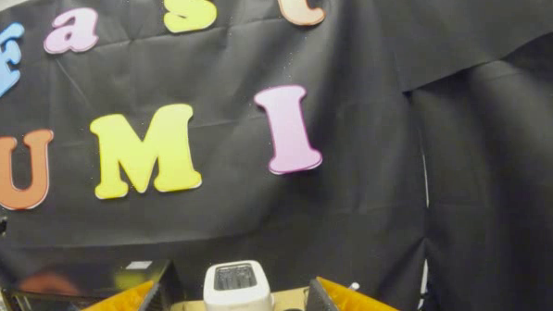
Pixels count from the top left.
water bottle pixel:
No water bottle in view.
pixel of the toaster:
237,306
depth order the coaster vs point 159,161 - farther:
Not visible.
